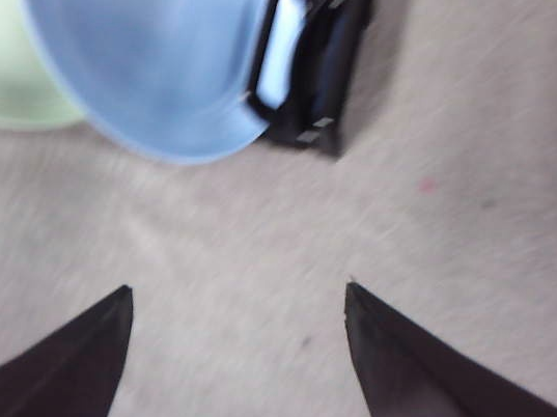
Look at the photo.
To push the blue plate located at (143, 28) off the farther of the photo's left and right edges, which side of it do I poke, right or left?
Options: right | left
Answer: left
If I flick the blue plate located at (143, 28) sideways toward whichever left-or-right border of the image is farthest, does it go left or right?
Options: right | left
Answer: right
